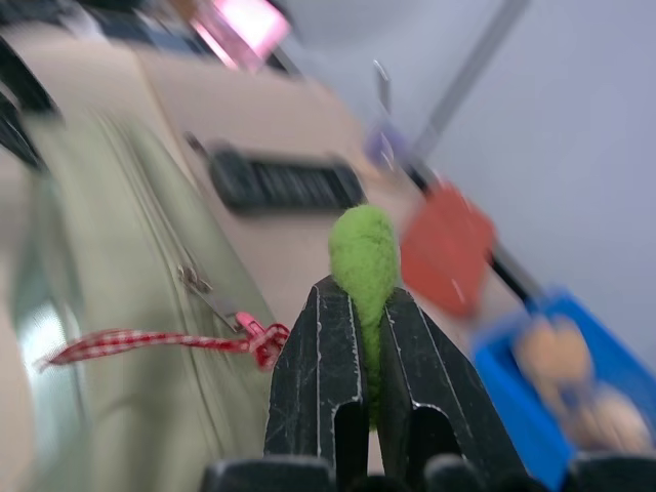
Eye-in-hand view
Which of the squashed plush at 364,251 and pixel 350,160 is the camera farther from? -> pixel 350,160
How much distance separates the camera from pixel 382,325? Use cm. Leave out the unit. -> 7.7
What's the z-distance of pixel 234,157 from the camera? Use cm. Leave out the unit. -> 47.4
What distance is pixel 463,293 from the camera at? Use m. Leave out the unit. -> 0.456
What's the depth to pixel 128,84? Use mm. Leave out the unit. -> 546
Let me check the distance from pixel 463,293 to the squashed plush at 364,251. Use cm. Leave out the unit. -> 40.5
